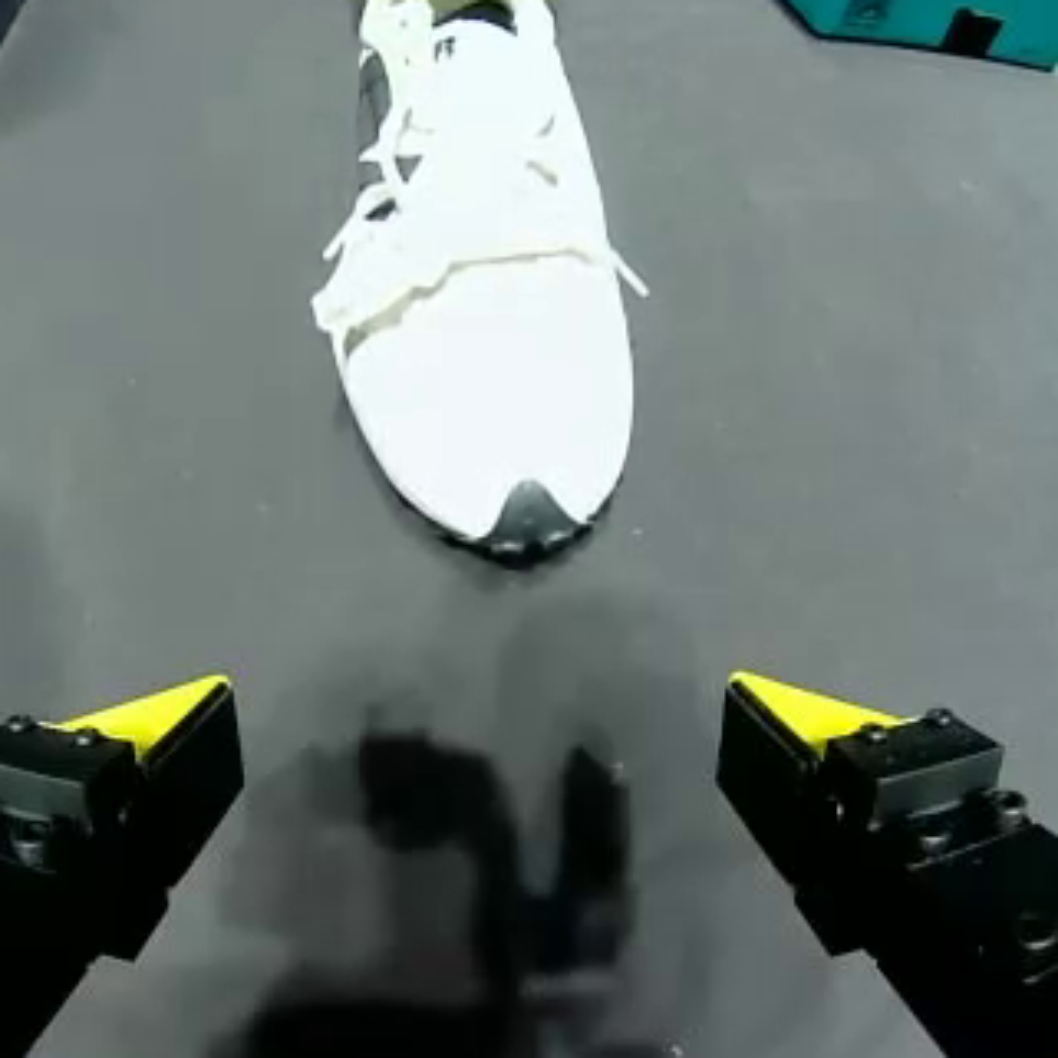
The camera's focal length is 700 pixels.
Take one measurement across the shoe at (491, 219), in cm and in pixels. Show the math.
True span ≈ 9.8 cm
Opposite edges: (331, 273), (599, 183)
Span in pixels = √((599 - 331)² + (273 - 183)²) = 283 px
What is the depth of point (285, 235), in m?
0.309
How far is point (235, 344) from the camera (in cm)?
28.3
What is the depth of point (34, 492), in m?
0.254
